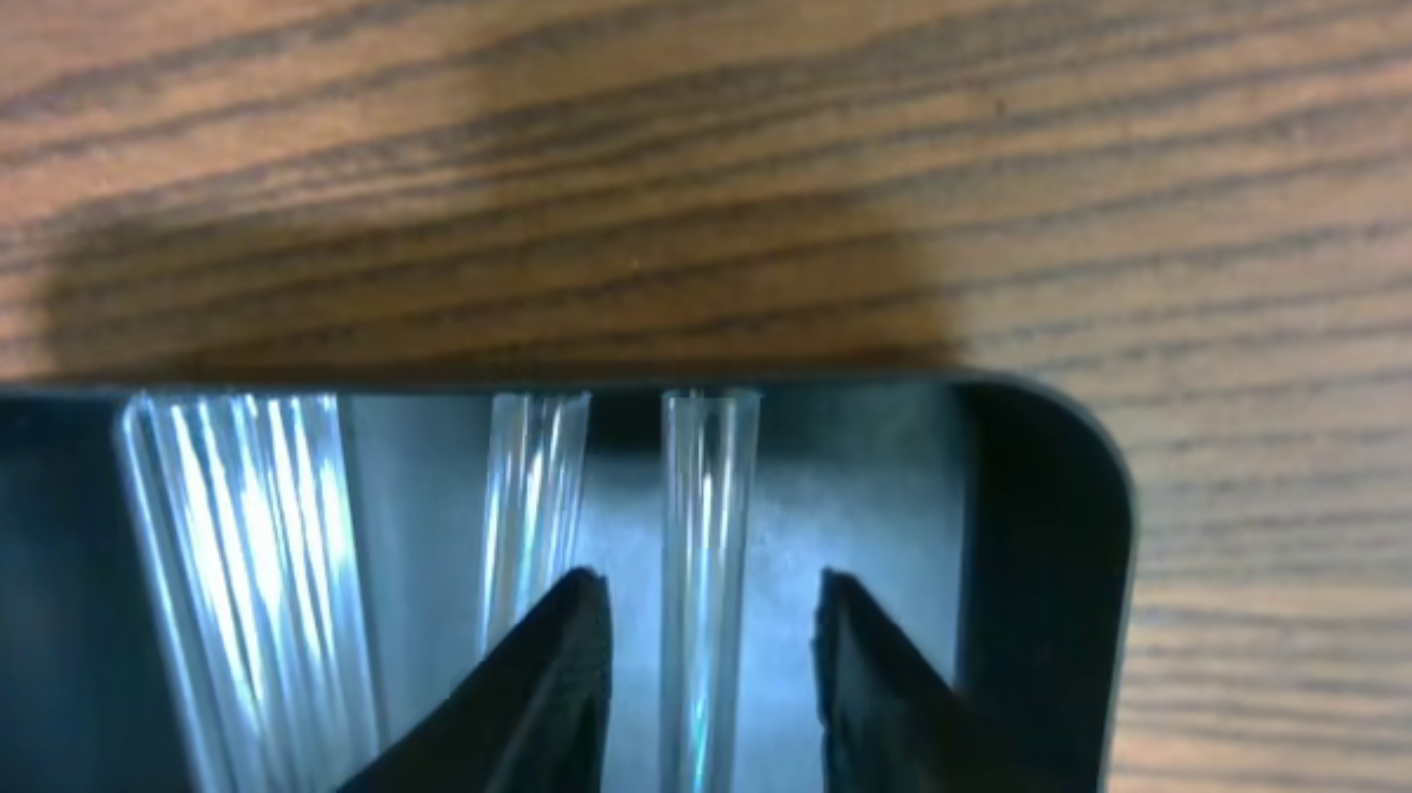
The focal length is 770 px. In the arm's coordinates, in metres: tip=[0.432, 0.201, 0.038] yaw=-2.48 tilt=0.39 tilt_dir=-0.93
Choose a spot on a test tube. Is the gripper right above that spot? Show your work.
Test tube: at (709, 420)
Spot straight below the gripper: (734, 474)
Offset right in the image ≈ -0.004 m
Offset up in the image ≈ 0.011 m
Image right, in the arm's axes = (cos(yaw), sin(yaw)) = (cos(-2.48), sin(-2.48)) = (-0.789, -0.614)
Image up, in the arm's axes = (-sin(yaw), cos(yaw)) = (0.614, -0.789)
Move = offset right × image right + offset up × image up = -0.004 × (-0.789, -0.614) + 0.011 × (0.614, -0.789) = (0.010, -0.006) m
Goal = tip + move = (0.432, 0.201) + (0.010, -0.006) = (0.442, 0.195) m
Length of the move = √(0.010² + (-0.006)²) = 0.012 m
Lined up (within 0.02 m)? 0.012 < 0.02, so yes
